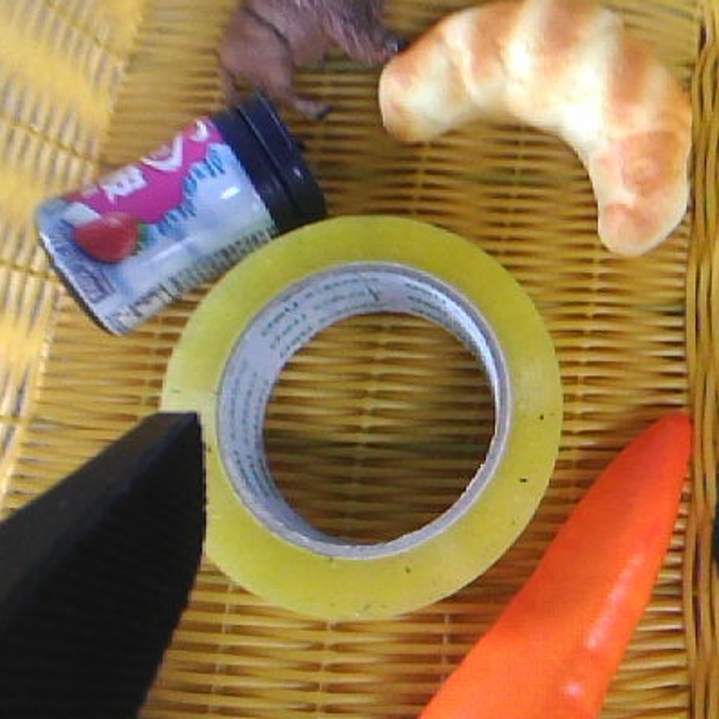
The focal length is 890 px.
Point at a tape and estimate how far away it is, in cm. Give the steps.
Position in the image: (336, 268)
Opposite edges: (311, 226), (428, 604)
Apparent span = √((428 - 311)² + (604 - 226)²) = 396 px
Physical span ≈ 11.2 cm
Distance from the camera = focal length · physical span / apparent span = 890 · 11.2 / 396 = 25.2 cm
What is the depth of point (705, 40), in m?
0.34
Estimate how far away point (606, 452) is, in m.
0.29
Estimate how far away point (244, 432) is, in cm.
26.6
